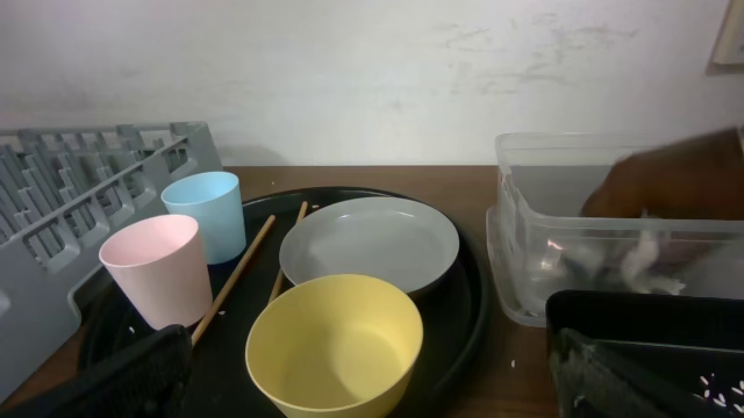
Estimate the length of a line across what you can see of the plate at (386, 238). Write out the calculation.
Physical size ~ 18.6 cm
Edges: (285, 237), (458, 249)
Size in the image = sqrt((458 - 285)**2 + (249 - 237)**2) = 173 px
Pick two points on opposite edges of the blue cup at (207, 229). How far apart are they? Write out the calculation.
Physical size ~ 10.0 cm
Edges: (196, 174), (214, 263)
Size in the image = sqrt((214 - 196)**2 + (263 - 174)**2) = 91 px
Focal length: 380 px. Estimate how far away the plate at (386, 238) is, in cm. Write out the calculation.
Distance = focal length * physical size / size in the image = 380 * 18.6 / 173 = 40.9 cm
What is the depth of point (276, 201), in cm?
51.2
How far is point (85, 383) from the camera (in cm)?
6.4
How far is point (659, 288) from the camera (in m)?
0.288
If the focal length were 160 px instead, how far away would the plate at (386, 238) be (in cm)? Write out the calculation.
Distance = focal length * physical size / size in the image = 160 * 18.6 / 173 = 17.2 cm
